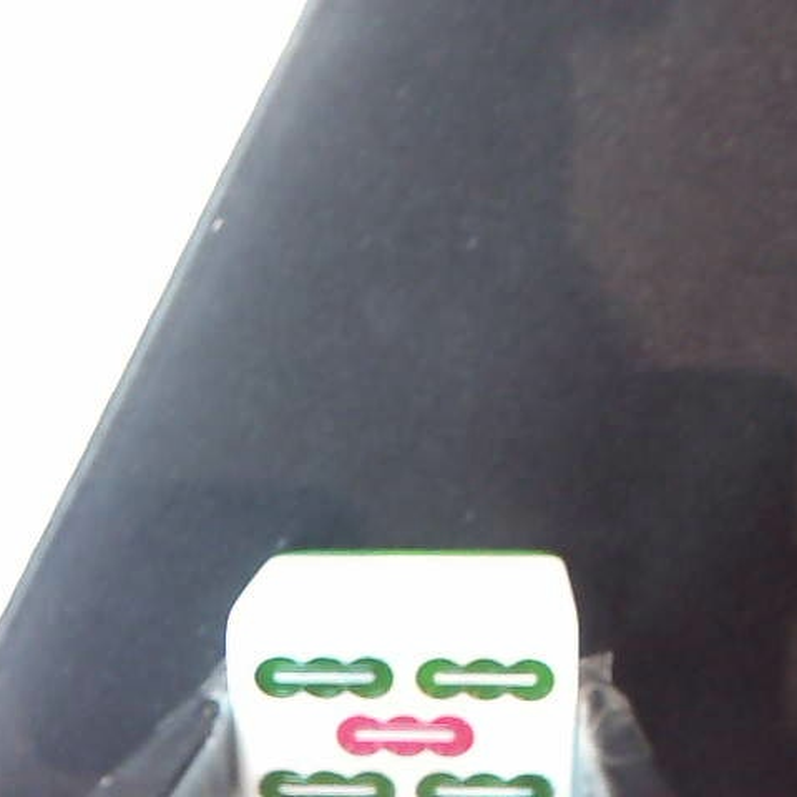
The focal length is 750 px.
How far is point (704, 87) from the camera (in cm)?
10.0
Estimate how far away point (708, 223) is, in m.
0.10
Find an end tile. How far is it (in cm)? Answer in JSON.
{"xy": [404, 696], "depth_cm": 9.2}
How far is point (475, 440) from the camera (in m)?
0.11
